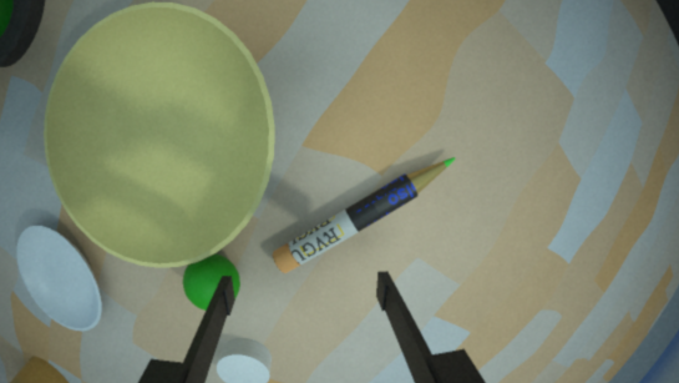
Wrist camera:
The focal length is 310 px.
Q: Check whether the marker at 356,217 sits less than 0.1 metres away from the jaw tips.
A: yes
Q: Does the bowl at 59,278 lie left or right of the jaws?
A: left
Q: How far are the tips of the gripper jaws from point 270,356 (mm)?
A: roughly 126 millimetres
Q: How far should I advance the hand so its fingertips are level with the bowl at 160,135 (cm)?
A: roughly 5.3 centimetres
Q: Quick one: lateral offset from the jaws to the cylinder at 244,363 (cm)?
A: 4.8 centimetres left
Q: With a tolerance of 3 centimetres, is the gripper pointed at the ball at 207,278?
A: no
